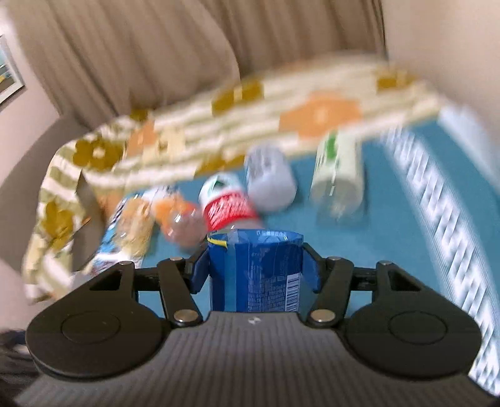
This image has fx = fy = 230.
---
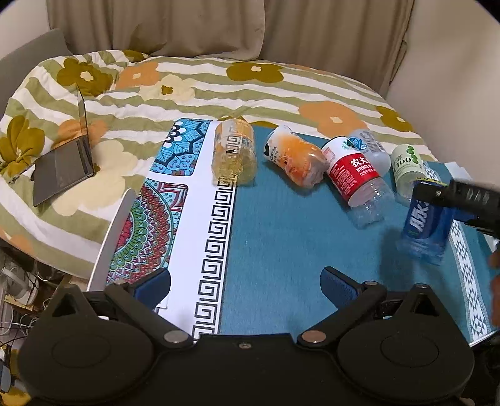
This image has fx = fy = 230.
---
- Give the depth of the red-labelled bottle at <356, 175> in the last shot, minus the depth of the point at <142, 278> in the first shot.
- 19.4 cm
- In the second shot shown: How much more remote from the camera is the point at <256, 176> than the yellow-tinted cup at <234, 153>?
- roughly 4.6 cm
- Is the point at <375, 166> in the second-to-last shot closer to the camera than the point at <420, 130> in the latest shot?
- yes
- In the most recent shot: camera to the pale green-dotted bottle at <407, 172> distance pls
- roughly 30.8 cm
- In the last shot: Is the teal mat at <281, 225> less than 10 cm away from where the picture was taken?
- no
